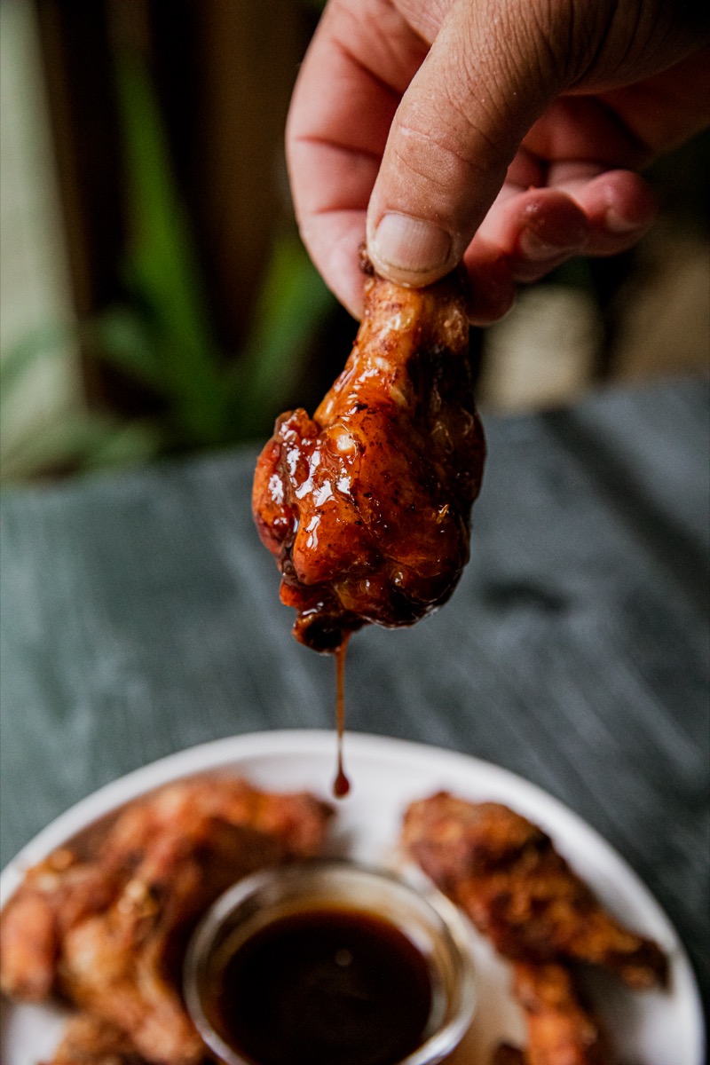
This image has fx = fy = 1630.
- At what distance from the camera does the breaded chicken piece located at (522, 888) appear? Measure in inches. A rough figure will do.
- approximately 16 inches
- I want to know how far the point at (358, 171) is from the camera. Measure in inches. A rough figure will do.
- approximately 18 inches
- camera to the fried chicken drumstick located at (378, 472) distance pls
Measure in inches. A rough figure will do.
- approximately 14 inches
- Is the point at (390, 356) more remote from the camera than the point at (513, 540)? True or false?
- false
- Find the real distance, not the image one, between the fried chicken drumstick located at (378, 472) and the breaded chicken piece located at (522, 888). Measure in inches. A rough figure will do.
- approximately 5 inches
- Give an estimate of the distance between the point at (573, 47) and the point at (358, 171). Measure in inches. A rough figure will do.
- approximately 5 inches
